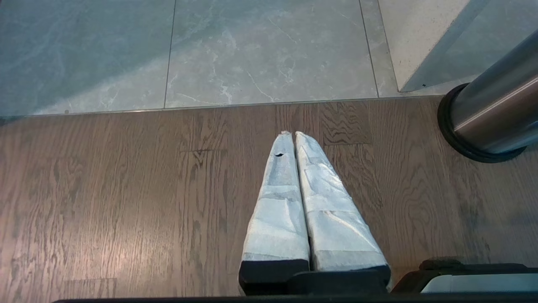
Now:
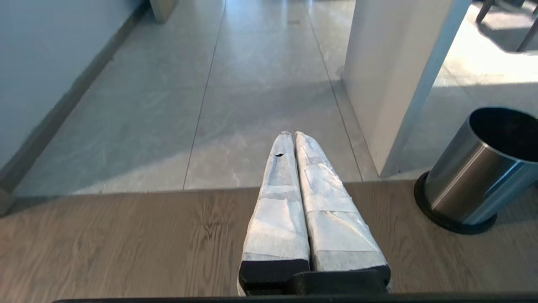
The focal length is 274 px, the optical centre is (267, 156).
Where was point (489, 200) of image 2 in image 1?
[536, 133]
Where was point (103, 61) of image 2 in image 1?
out of view
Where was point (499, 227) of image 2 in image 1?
[527, 154]
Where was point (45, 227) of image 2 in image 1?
[12, 155]
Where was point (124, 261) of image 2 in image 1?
[109, 193]
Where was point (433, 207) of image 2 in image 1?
[456, 129]
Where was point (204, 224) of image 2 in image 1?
[192, 150]
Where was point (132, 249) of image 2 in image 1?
[115, 179]
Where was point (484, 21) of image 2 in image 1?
out of view
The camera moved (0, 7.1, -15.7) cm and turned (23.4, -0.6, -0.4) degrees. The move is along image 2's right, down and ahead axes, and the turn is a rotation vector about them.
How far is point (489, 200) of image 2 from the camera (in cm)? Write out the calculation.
In image 1: (536, 133)
Lens distortion: small
With the camera's turn undone = (536, 133) rotated by (-23.4, 0.6, 0.4) degrees = (556, 251)
Parallax in x = 556 - 489 = 67 px
Pixels from centre = 556 - 267 = 289 px
Depth = (focal length · move right - pixels from centre · move ahead) / parallax = (274 · 0 - 289 · (-15.7)) / 67 = (0 - (-4537.3)) / 67 = 4537.3 / 67 = 67.7 cm
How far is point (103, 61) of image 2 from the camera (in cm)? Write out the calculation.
In image 1: out of view, so can't triangulate
Depth by eye ≈ 152.9 cm
